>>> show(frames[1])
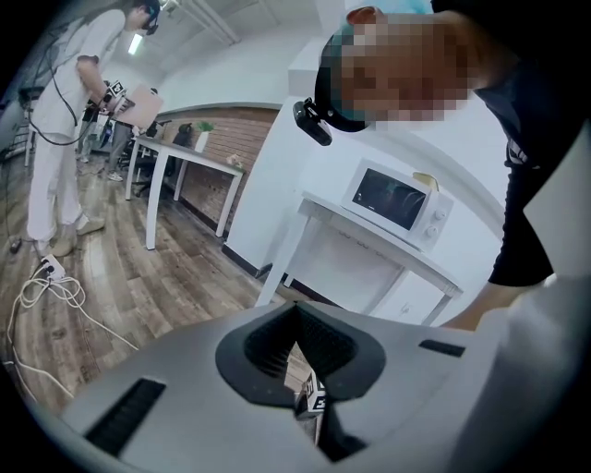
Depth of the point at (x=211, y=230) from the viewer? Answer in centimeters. Around 149.0 centimeters.
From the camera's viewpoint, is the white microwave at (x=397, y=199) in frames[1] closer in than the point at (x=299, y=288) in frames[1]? yep
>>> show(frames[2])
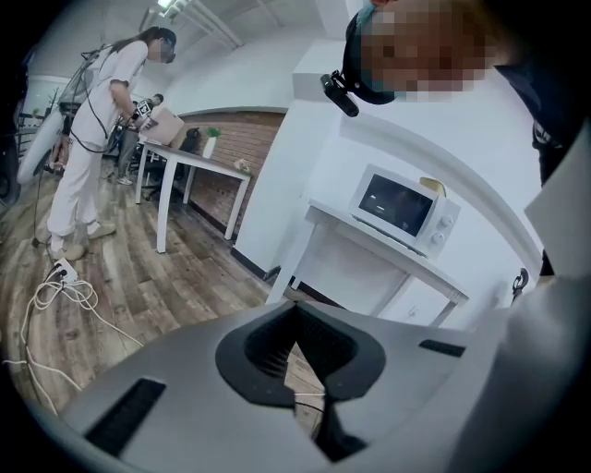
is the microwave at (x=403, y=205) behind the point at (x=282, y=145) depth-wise nope
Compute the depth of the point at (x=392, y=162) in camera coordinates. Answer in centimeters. Depth: 82.4 centimeters.
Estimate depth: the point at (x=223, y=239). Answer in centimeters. Estimated at 145.8 centimeters.
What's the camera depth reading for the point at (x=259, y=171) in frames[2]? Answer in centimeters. That's 129.3 centimeters.
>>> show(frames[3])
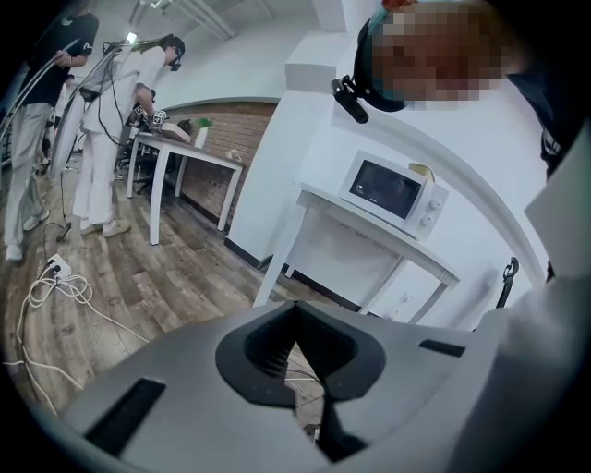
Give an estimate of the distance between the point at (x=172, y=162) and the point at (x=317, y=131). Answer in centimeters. About 225.0 centimeters apart.
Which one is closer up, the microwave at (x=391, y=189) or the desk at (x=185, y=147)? The microwave, by the look of it.
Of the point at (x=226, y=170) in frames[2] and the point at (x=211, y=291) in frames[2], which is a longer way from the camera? The point at (x=226, y=170) in frames[2], by depth.
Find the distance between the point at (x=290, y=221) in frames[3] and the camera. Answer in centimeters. 58.9 centimeters, roughly.
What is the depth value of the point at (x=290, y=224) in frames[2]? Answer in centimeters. That's 100.8 centimeters.
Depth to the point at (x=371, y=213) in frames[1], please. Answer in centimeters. About 53.4 centimeters from the camera.
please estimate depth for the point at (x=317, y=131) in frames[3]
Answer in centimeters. The point at (x=317, y=131) in frames[3] sits about 82.5 centimeters away.
